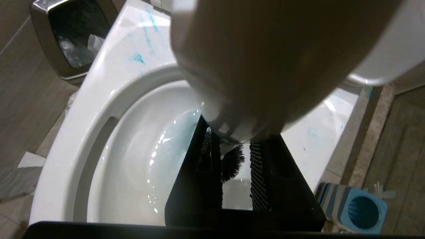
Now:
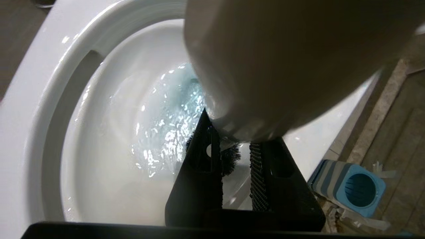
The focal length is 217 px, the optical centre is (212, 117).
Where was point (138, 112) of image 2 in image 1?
[149, 161]
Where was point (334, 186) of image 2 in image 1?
[338, 210]
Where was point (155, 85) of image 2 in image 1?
[161, 136]
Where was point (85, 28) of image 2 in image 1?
[105, 102]
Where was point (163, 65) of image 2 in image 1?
[168, 116]
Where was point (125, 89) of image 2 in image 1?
[137, 141]
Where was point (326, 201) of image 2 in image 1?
[333, 225]
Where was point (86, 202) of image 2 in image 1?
out of view
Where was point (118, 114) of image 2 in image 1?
[132, 163]
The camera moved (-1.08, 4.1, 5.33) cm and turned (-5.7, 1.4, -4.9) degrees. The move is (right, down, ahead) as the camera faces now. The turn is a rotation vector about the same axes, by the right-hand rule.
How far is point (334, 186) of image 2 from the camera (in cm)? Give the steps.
Same point in image 1: (338, 210)
Lens distortion: small
With the camera's turn undone = (338, 210) rotated by (5.7, -1.4, 4.9) degrees = (319, 194)
Parallax in x = 319 - 334 = -15 px
Pixels from centre = 319 - 212 = 107 px
Depth = (focal length · move right - pixels from centre · move ahead) / parallax = (217 · (-1.08) - 107 · 5.33) / (-15) = (-234.36 - 570.31) / (-15) = -804.67 / (-15) = 53.6 cm
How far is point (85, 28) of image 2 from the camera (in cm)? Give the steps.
Same point in image 1: (105, 102)
Lens distortion: small
With the camera's turn undone = (105, 102) rotated by (5.7, -1.4, 4.9) degrees = (99, 70)
Parallax in y = 70 - 28 = 42 px
Pixels from centre = 70 - 117 = -47 px
Depth = (focal length · move down - pixels from centre · move ahead) / parallax = (217 · 4.1 - (-47) · 5.33) / 42 = (889.7 - (-250.51)) / 42 = 1140.21 / 42 = 27.1 cm
